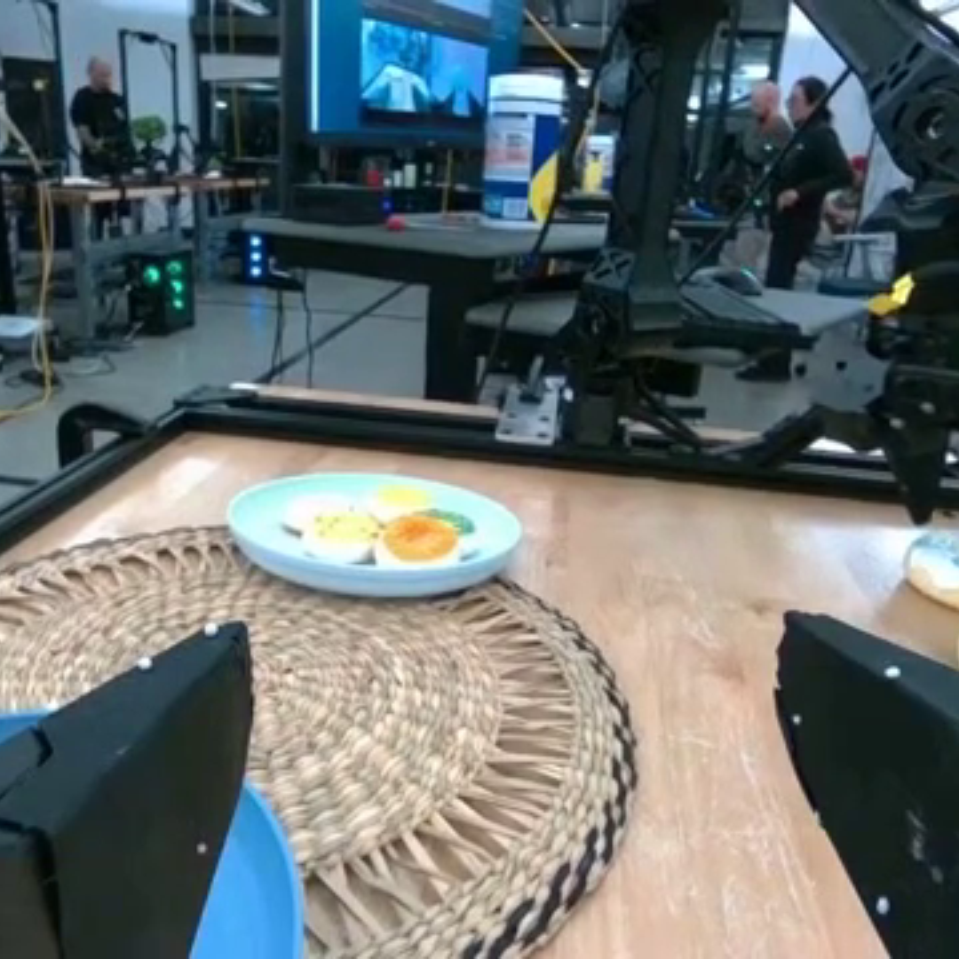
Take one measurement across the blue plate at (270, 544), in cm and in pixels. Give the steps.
True size ≈ 17.3 cm
Edges: (233, 535), (520, 535)
Apparent size = 520 - 233 = 287 px
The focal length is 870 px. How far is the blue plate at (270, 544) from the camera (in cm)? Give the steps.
Distance = focal length * true size / apparent size = 870 * 17.3 / 287 = 52.4 cm
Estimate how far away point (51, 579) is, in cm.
49.5
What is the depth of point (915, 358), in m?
0.510
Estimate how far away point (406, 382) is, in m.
3.671
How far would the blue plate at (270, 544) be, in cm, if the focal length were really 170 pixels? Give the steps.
Distance = focal length * true size / apparent size = 170 * 17.3 / 287 = 10.2 cm
